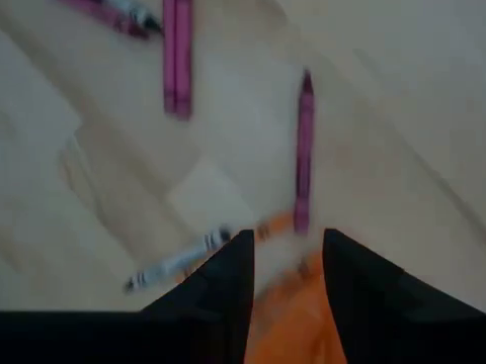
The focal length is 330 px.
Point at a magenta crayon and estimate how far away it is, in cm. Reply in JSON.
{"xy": [306, 104], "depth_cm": 18.8}
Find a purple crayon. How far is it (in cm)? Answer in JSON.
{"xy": [120, 26], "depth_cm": 20.4}
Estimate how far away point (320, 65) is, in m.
0.185
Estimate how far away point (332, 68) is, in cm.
18.4
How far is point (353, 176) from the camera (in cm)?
19.0
